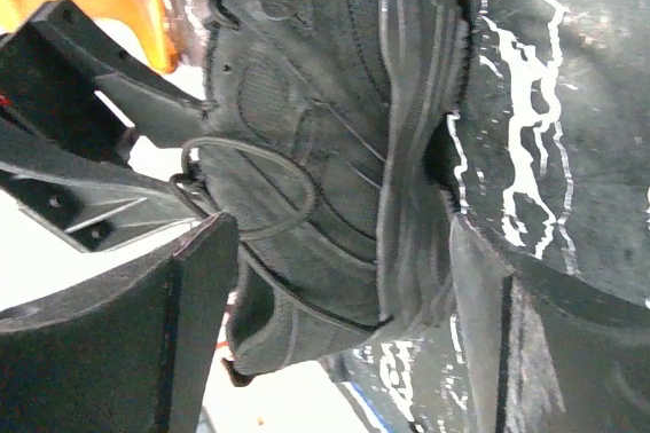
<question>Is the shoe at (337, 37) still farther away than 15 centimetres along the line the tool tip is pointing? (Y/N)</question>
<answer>N</answer>
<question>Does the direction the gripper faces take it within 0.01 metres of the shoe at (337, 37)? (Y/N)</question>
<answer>N</answer>
